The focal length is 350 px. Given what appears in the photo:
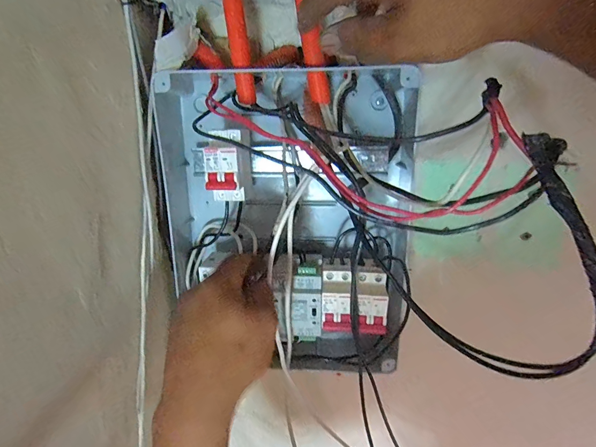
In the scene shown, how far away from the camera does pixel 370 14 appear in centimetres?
23.1

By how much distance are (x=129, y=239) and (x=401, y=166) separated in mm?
315

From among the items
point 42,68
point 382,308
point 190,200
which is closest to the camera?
point 42,68

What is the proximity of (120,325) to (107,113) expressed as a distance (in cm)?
19.8

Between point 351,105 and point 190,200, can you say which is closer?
point 351,105

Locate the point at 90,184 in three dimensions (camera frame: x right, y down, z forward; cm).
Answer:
(-17.2, -3.2, 28.9)

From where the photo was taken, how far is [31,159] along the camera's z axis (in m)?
0.238

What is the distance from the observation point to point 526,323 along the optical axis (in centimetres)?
41.9

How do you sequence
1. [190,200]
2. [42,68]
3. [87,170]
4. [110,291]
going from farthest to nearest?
[190,200]
[110,291]
[87,170]
[42,68]

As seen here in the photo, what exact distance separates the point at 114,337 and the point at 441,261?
38.6 centimetres

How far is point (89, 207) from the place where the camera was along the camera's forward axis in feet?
0.948

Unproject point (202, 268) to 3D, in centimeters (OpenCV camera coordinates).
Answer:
(-11.4, 5.4, 41.9)

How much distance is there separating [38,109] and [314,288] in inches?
11.70

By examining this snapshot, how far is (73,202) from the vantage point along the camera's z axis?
0.272 meters

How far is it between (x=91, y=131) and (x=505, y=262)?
1.460 ft

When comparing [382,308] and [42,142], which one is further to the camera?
[382,308]

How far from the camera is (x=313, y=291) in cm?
39.9

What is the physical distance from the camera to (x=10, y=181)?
223 mm

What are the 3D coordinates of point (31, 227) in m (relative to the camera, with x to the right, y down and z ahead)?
(-0.181, 0.003, 0.235)

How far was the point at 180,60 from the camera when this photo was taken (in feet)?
1.217

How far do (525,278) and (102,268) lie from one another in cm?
44.3

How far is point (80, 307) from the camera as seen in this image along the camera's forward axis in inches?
11.20

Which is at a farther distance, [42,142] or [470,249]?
[470,249]
